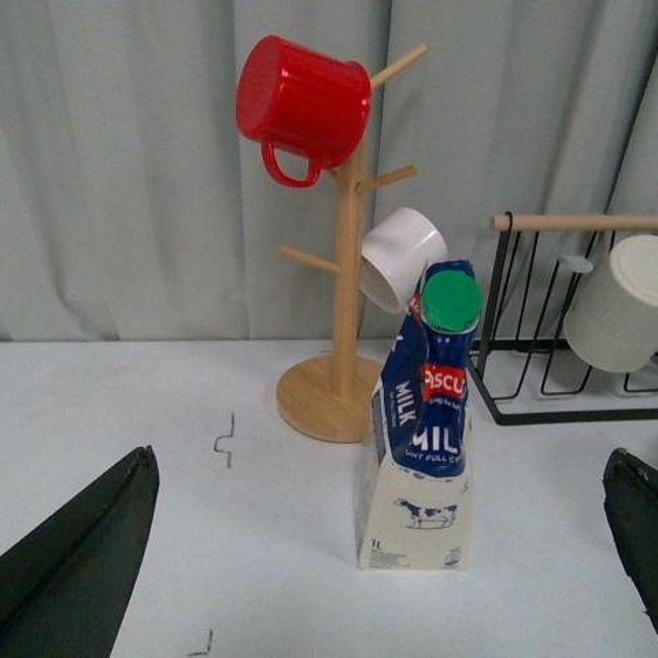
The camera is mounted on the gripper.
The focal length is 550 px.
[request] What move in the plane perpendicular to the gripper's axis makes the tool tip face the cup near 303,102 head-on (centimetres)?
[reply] 1.9 centimetres to the left, then 2.7 centimetres up
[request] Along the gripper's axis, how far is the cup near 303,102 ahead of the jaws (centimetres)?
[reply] 28.5 centimetres
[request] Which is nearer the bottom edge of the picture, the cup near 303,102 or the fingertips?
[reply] the fingertips
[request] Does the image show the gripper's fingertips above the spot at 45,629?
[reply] yes
